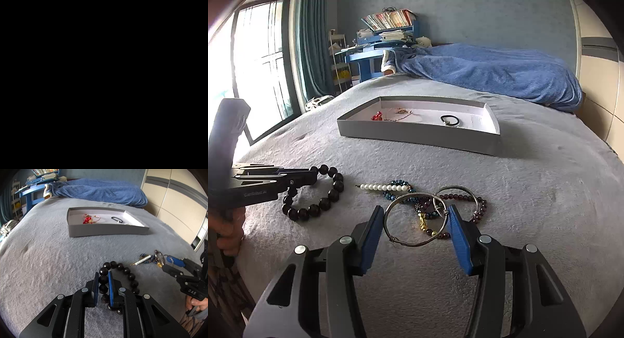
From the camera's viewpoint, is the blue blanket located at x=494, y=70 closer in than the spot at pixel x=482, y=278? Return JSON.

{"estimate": false}

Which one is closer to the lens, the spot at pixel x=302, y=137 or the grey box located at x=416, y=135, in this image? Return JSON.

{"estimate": "grey box located at x=416, y=135"}

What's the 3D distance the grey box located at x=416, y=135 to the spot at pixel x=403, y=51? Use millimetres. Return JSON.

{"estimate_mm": 1133}

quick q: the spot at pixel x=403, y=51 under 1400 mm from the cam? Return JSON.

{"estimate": true}

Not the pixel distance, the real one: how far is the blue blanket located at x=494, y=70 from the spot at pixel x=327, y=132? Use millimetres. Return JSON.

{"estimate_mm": 956}

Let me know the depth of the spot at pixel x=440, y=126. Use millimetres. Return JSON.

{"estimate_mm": 224}

